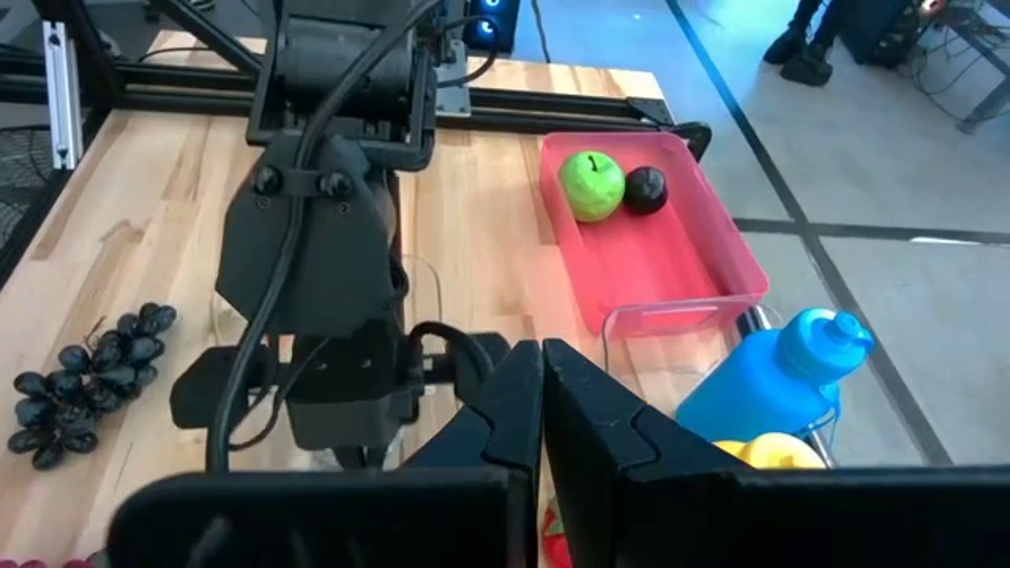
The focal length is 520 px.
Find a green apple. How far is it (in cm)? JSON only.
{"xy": [591, 174], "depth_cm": 57.1}
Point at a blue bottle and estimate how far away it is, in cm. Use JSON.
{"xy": [766, 393], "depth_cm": 36.1}
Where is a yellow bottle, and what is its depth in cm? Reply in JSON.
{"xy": [777, 450], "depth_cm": 27.8}
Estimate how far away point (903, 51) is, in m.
2.997
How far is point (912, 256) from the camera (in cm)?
199.0
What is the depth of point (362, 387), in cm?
22.8
